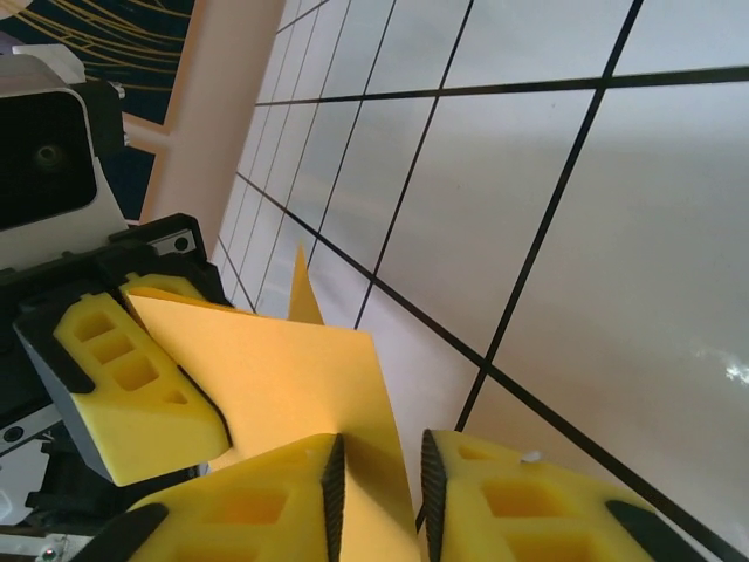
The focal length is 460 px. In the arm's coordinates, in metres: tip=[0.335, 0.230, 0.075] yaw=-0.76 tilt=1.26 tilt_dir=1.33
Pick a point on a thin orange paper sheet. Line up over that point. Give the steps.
Thin orange paper sheet: at (287, 381)
Spot straight below the gripper: (384, 456)
Gap right in the picture ≈ -0.009 m
Gap up in the picture ≈ 0.015 m
Picture right, in the arm's axes = (cos(yaw), sin(yaw)) = (cos(-0.76), sin(-0.76)) = (0.725, -0.689)
Picture up, in the arm's axes = (-sin(yaw), cos(yaw)) = (0.689, 0.725)
Move = gap right × picture right + gap up × picture up = -0.009 × (0.725, -0.689) + 0.015 × (0.689, 0.725) = (0.004, 0.017) m
New position = tip + move = (0.335, 0.230) + (0.004, 0.017) = (0.339, 0.247) m
Distance to move = √(0.004² + 0.017²) = 0.017 m
Lined up before moving (within 0.02 m)? 0.017 < 0.02, so yes
